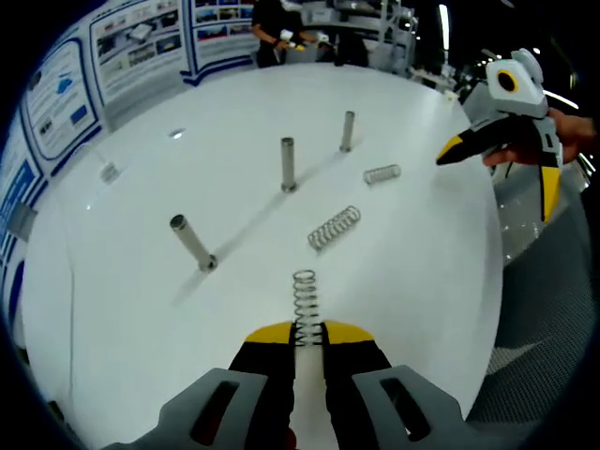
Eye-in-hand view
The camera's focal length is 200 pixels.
If a cord tied at the lens exactly reached the metal pin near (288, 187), would it be too short for the short spring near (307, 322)? No
Zoomed in at the top of this image and scrolling down, which of the metal pin or the short spring comes into view first? The metal pin
Making a collage where they overlap and the real depth order is kept, which of the short spring or the metal pin goes behind? The metal pin
